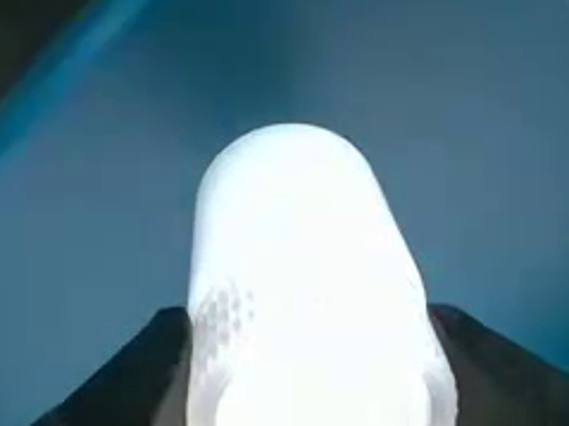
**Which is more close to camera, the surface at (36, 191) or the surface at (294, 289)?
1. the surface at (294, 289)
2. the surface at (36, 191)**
1.

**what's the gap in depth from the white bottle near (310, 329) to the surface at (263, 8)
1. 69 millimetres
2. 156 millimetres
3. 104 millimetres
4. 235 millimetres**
1.

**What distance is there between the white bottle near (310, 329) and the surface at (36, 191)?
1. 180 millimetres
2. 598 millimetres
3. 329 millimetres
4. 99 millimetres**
4.

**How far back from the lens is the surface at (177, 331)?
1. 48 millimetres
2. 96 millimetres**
2.

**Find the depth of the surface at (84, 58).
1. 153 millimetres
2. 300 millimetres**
1.

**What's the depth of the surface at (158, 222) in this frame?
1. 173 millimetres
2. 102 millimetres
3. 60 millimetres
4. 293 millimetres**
1.

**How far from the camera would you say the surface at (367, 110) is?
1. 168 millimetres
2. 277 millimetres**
1.

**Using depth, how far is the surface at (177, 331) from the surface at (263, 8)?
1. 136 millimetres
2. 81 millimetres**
2.

